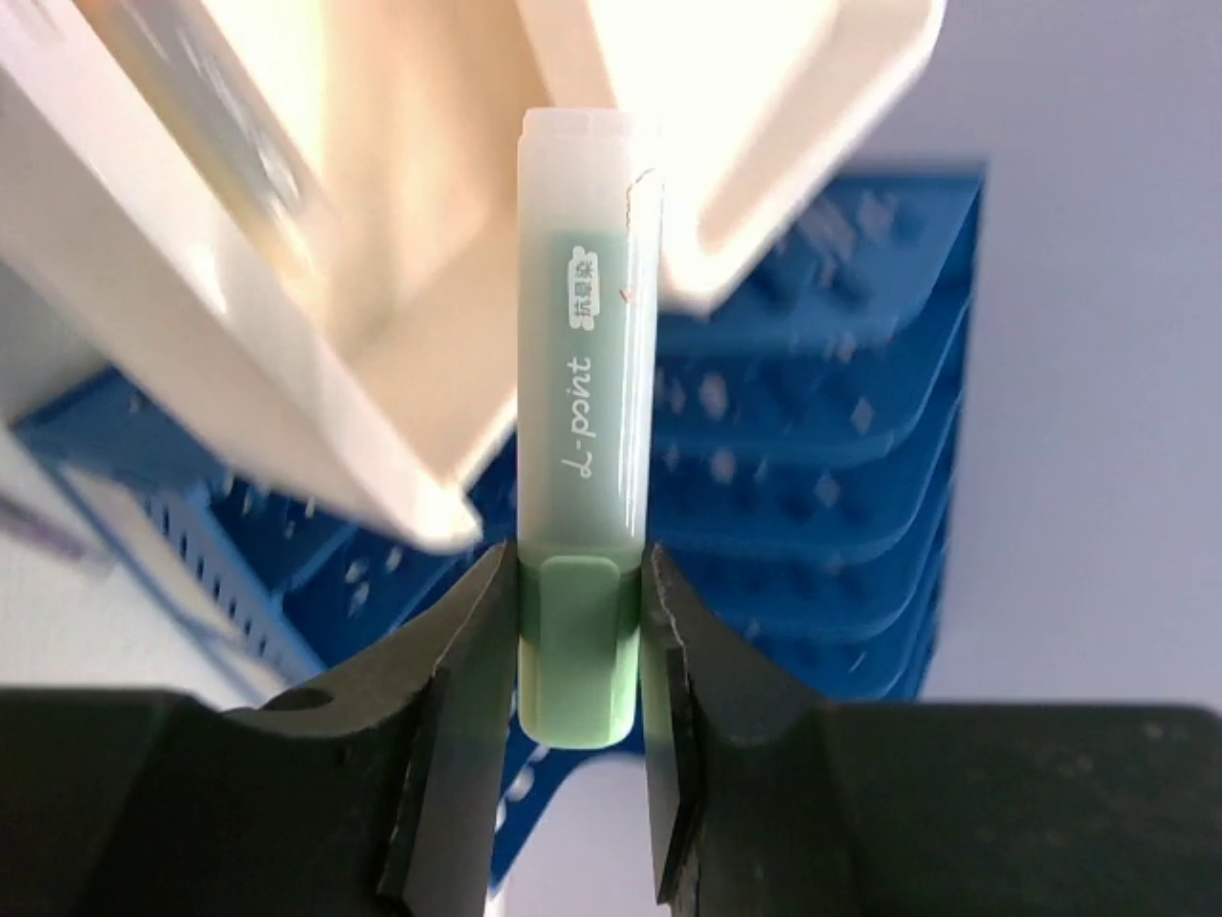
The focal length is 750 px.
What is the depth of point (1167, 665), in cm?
42.2
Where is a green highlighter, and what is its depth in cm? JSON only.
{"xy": [587, 161], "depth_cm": 11.3}
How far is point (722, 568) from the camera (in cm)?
34.7
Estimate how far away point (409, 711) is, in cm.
6.7
